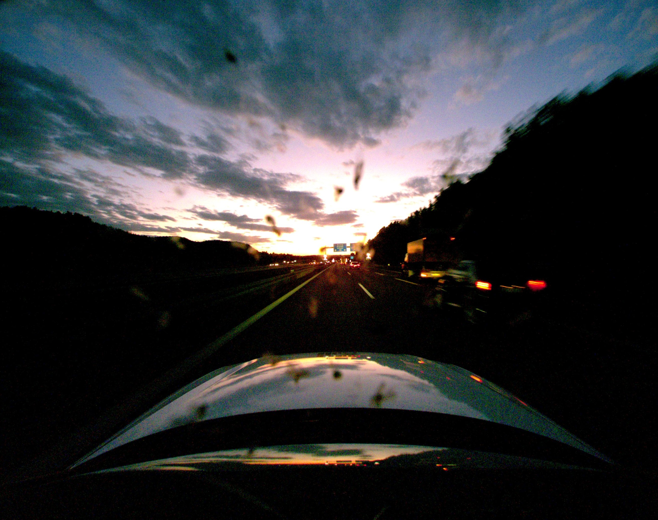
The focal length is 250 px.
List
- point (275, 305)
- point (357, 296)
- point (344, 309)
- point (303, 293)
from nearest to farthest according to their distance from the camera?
point (344, 309) < point (275, 305) < point (357, 296) < point (303, 293)

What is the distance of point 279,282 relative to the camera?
1566 cm

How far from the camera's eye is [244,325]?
231 inches

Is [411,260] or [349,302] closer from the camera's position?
[349,302]

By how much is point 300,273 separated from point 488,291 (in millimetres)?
19696

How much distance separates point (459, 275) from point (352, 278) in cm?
1551

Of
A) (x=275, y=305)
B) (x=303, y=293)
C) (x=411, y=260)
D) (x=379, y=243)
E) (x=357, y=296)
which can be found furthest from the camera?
(x=379, y=243)

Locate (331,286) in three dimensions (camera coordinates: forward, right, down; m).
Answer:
(14.48, -0.11, 1.63)

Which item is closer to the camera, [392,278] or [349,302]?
[349,302]

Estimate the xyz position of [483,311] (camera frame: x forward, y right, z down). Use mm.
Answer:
(5365, 3262, 1143)

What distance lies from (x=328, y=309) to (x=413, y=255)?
1234 cm

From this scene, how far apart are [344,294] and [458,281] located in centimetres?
554

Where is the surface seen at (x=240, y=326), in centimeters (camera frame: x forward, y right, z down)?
(577, -219, 157)

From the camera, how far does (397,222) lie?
7600 centimetres

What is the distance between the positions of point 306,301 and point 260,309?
2053mm

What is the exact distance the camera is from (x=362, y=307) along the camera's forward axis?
792 centimetres

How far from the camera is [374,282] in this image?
16.7 m

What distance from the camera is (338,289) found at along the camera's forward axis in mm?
13018

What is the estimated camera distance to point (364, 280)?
738 inches

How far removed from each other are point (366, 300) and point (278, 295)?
160 inches

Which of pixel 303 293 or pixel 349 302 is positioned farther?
pixel 303 293

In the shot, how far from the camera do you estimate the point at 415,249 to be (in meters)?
17.9

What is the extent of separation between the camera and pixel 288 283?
1733 centimetres
